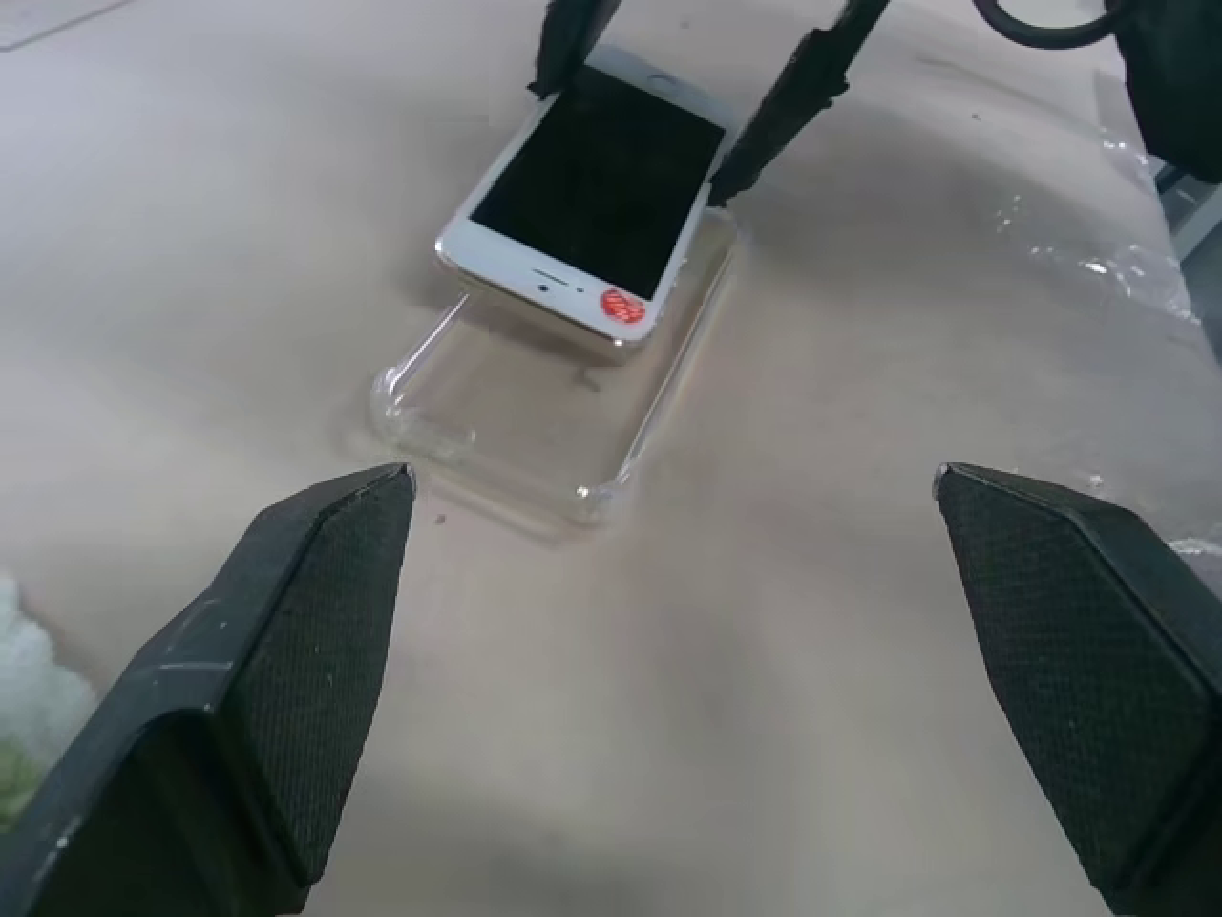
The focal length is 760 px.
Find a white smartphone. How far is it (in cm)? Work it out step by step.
Position in the image: (579, 224)
Edges: (506, 150), (690, 242)
Size in pixels = √((690 - 506)² + (242 - 150)²) = 206 px
True size ≈ 5.2 cm
Depth = focal length × true size / size in pixels = 760 × 5.2 / 206 = 19.2 cm
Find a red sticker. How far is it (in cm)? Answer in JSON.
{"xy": [621, 306], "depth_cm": 17.0}
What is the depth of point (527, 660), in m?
0.124
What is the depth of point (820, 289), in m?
0.208
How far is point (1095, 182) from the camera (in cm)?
29.9
